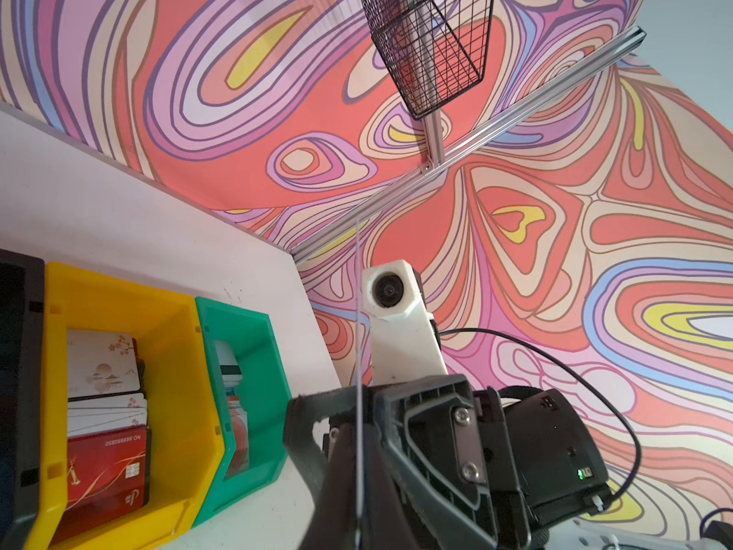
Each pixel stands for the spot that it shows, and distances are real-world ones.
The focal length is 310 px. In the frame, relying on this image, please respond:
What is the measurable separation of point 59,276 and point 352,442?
0.778 ft

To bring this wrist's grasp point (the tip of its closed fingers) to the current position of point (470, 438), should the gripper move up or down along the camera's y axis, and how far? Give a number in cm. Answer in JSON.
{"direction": "down", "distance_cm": 2.0}

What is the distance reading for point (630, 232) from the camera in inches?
25.97

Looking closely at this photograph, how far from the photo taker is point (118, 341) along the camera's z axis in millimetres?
280

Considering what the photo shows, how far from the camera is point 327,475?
0.241 ft

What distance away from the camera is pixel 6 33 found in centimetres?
28.4

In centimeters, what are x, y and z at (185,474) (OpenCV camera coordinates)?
(-15.0, 15.4, 25.1)

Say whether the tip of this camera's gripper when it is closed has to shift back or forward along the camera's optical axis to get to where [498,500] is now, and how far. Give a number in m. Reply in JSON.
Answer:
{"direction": "forward", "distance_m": 0.047}

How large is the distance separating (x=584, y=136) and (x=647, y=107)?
4.95 inches

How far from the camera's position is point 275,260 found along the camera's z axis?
0.714 m

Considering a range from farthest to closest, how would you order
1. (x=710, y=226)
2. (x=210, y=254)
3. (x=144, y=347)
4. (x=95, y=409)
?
(x=710, y=226), (x=210, y=254), (x=144, y=347), (x=95, y=409)

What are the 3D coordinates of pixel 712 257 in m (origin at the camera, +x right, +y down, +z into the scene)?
(0.653, -0.031, 0.609)

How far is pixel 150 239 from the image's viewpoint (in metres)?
0.395

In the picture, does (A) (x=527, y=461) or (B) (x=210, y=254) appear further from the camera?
(B) (x=210, y=254)

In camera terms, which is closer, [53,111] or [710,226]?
[53,111]

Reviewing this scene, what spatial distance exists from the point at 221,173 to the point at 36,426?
18.21 inches

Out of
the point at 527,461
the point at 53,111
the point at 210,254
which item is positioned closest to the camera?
the point at 527,461

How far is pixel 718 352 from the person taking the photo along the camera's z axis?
1.911 ft

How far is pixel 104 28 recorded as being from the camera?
0.315 metres

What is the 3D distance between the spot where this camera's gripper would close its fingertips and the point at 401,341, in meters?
0.108

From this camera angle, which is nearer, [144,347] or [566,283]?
[144,347]

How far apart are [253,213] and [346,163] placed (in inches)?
9.08

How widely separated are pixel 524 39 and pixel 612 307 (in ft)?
1.736

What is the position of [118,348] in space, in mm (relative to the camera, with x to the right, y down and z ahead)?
(-230, 63, 277)

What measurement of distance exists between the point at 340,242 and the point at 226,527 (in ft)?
2.113

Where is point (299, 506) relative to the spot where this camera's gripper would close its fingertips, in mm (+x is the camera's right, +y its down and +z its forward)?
(-87, 245, 326)

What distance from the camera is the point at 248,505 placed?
34.6 cm
